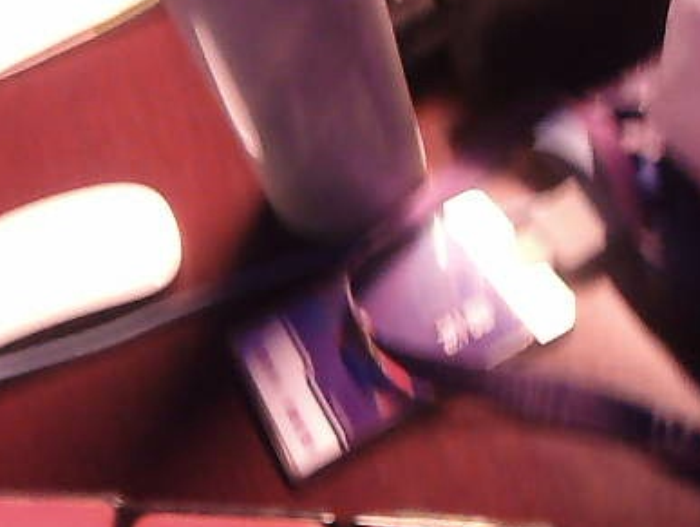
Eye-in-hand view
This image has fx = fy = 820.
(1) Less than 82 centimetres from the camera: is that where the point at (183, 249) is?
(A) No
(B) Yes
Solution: (B) Yes
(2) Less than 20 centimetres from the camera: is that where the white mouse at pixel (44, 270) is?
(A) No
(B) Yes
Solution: (A) No
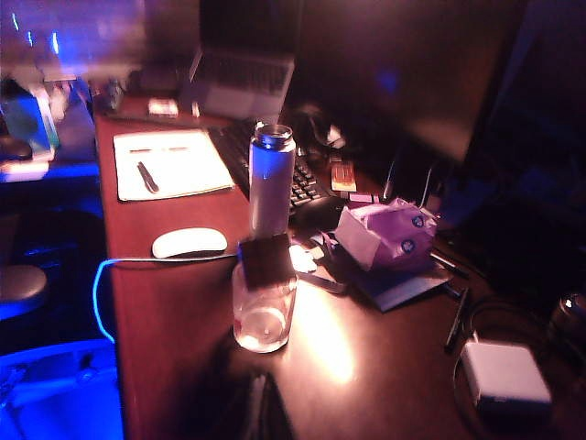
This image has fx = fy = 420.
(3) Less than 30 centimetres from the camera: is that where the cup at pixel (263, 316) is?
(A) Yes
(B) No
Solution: (B) No
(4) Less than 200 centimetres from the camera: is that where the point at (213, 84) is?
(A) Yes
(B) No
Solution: (A) Yes
